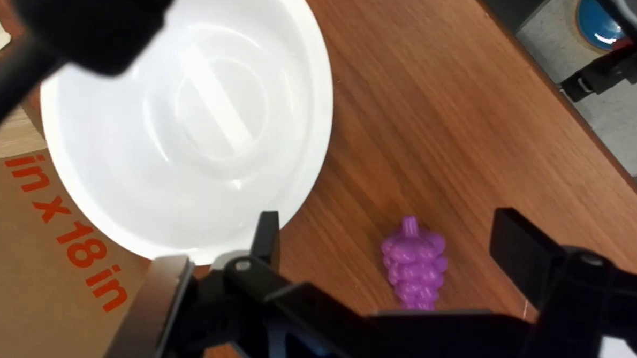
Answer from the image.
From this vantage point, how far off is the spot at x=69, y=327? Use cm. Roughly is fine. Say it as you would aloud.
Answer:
twenty-nine centimetres
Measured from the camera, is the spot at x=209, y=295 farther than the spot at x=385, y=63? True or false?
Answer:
false
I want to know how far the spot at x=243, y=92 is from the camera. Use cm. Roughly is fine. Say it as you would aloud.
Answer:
thirty-one centimetres
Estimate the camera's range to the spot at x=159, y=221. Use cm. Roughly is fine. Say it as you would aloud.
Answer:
twenty-eight centimetres
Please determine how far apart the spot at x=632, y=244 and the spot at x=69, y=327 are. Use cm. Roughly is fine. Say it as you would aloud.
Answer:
forty centimetres
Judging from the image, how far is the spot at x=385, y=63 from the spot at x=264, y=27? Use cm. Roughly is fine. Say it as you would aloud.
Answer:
nine centimetres
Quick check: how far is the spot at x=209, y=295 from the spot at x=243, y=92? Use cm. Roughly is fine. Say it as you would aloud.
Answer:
twenty-three centimetres
